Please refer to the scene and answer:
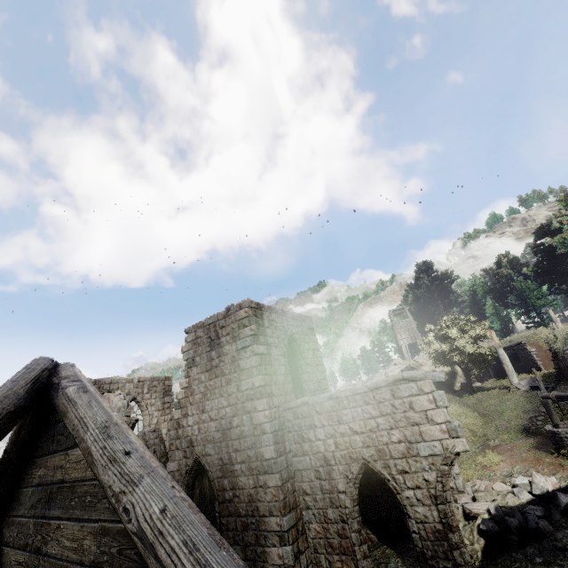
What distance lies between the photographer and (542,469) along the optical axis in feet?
35.4

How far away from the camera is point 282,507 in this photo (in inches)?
377

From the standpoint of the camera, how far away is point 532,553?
7.66 metres

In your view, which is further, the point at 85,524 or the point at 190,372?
the point at 190,372

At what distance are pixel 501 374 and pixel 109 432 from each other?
119 feet

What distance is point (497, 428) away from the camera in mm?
15797

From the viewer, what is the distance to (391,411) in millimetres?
9391

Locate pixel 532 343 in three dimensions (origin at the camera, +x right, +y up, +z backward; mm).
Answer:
(21763, -5160, -24828)

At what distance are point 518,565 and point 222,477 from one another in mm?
9384

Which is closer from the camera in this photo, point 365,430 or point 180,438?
point 365,430

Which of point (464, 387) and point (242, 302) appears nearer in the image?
point (242, 302)

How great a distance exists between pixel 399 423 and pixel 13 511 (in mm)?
9280

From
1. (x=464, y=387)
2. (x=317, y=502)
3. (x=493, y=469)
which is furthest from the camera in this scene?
(x=464, y=387)

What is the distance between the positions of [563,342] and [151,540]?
19.2 m

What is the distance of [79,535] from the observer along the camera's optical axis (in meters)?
2.93

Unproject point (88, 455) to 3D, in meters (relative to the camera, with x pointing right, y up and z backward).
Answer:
(-1.91, -1.67, -2.77)

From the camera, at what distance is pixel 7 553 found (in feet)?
13.4

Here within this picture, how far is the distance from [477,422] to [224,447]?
15.8 m

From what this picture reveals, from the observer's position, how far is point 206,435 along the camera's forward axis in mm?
12070

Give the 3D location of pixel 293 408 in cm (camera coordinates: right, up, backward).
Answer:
(37, -499, -1136)

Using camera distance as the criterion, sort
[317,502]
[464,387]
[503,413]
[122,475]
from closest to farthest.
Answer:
[122,475], [317,502], [503,413], [464,387]

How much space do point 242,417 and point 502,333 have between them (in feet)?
144

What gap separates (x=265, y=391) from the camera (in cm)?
1112
